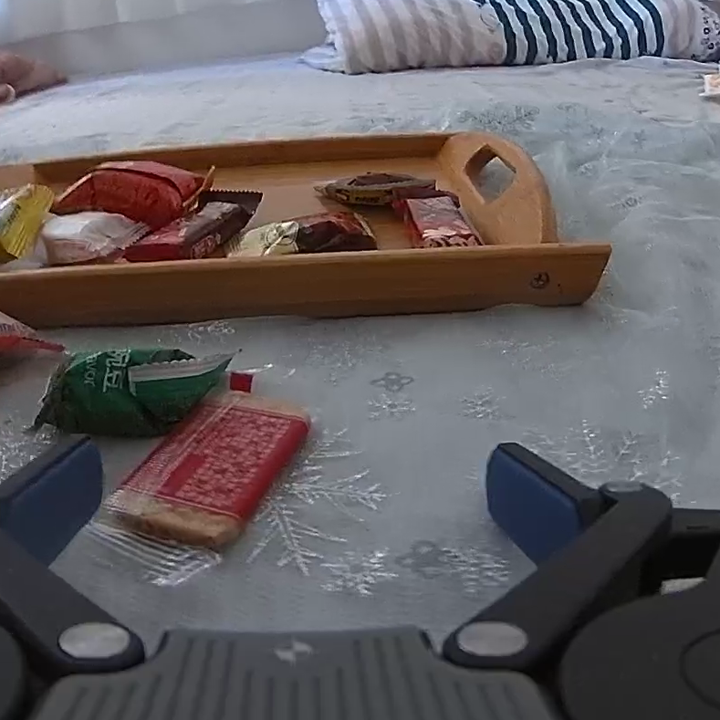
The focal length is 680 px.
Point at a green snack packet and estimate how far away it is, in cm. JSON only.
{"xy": [133, 390], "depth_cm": 18.9}
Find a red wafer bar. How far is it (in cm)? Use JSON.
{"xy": [194, 492], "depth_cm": 16.4}
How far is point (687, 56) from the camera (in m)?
1.218
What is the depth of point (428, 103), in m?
0.822
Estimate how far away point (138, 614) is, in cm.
13.3
